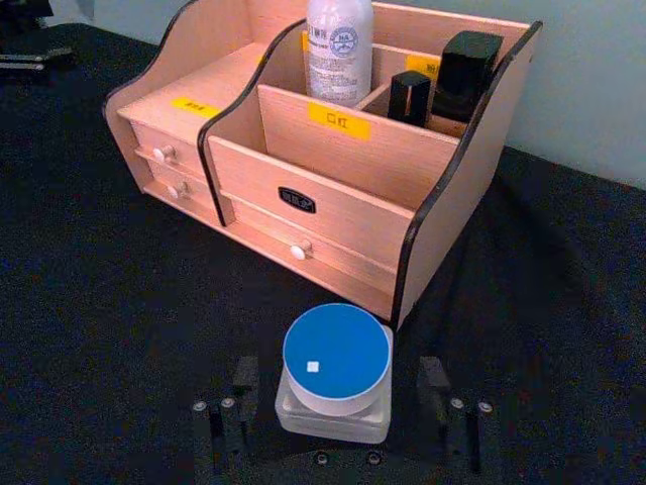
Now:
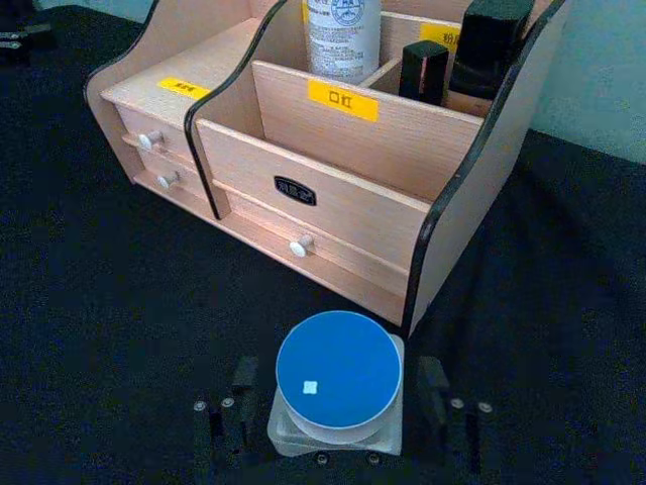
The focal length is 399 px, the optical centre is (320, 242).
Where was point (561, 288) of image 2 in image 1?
[531, 287]
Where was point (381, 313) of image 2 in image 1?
[372, 309]
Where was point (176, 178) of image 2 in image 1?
[184, 188]
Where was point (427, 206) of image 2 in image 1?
[412, 214]
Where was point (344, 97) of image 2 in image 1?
[340, 118]
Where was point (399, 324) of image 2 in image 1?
[388, 318]
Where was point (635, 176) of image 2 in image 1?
[598, 189]
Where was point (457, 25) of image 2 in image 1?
[438, 58]
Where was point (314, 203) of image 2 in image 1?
[314, 211]
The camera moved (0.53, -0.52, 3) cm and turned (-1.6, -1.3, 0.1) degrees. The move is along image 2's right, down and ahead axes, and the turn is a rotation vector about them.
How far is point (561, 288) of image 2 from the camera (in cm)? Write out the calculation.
In image 1: (531, 287)
Lens distortion: small
With the camera's turn undone = (531, 287) rotated by (1.6, 1.3, -0.1) degrees = (542, 276)
Disparity in x = 542 - 561 = -19 px
Pixels from centre = 542 - 320 = 222 px
Depth = (focal length * move right - pixels from centre * move ahead) / disparity = (399 * 0.53 - 222 * 3) / (-19) = (211.47 - 666) / (-19) = -454.53 / (-19) = 23.9 cm
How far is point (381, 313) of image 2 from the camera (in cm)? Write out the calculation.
In image 1: (372, 309)
Lens distortion: small
With the camera's turn undone = (372, 309) rotated by (1.6, 1.3, -0.1) degrees = (381, 298)
Disparity in y = 298 - 313 = -15 px
Pixels from centre = 298 - 242 = 56 px
Depth = (focal length * move down - pixels from centre * move ahead) / disparity = (399 * (-0.52) - 56 * 3) / (-15) = (-207.48 - 168) / (-15) = -375.48 / (-15) = 25.0 cm
